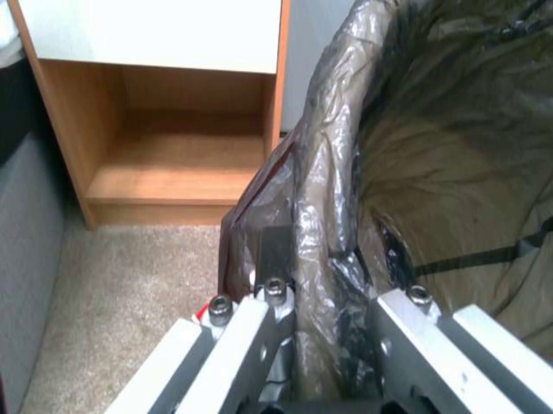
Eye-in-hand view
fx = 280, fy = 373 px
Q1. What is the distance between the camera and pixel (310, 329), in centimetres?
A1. 9.4 cm.

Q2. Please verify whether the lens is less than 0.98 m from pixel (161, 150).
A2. yes

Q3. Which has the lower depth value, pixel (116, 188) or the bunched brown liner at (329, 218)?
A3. The bunched brown liner at (329, 218) is closest.

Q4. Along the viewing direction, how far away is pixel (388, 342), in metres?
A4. 0.086 m or so.

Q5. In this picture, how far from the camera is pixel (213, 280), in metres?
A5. The camera is 0.564 m from pixel (213, 280).

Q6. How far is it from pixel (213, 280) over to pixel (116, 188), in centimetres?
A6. Roughly 25.1 cm.

